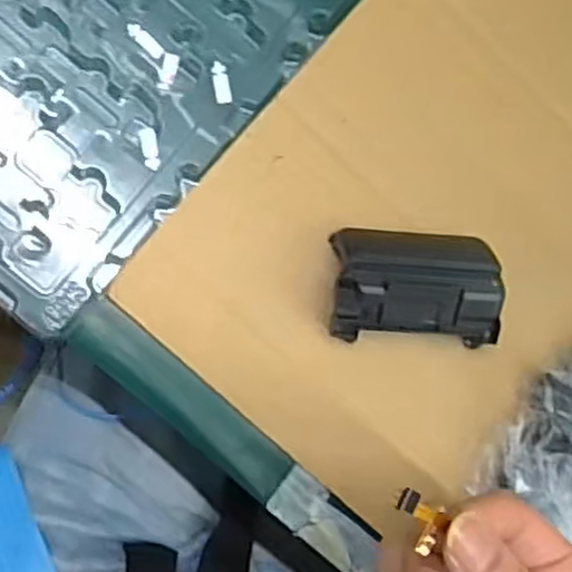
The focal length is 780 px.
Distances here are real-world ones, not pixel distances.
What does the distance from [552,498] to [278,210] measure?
166 millimetres

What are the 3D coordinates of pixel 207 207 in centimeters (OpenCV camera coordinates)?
(-3.3, -3.3, 32.9)

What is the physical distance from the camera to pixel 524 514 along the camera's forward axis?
28.2 cm

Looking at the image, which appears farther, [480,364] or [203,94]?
[480,364]

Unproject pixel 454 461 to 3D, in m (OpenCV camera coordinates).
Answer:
(0.074, 0.078, 0.349)

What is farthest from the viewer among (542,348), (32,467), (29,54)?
(32,467)

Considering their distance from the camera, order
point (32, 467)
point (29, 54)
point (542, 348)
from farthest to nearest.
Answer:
point (32, 467)
point (542, 348)
point (29, 54)

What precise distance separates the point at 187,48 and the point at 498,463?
0.221 meters

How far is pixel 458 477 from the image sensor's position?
1.139ft

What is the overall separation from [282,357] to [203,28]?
0.474 ft

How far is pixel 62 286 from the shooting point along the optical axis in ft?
0.996

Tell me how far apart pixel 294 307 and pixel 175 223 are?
6.3 centimetres

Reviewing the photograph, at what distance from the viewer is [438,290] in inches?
12.72

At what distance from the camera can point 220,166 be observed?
1.086 feet

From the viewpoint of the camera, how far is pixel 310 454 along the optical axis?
34.4 cm

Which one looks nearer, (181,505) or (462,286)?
(462,286)

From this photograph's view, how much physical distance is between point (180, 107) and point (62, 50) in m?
0.054

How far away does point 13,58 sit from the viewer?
0.317m

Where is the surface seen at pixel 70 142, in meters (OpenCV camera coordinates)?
(-0.089, -0.059, 0.320)

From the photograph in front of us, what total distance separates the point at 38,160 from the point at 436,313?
0.578 feet

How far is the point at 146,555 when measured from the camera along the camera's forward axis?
42.6 centimetres

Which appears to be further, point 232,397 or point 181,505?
point 181,505

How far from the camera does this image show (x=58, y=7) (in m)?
0.321
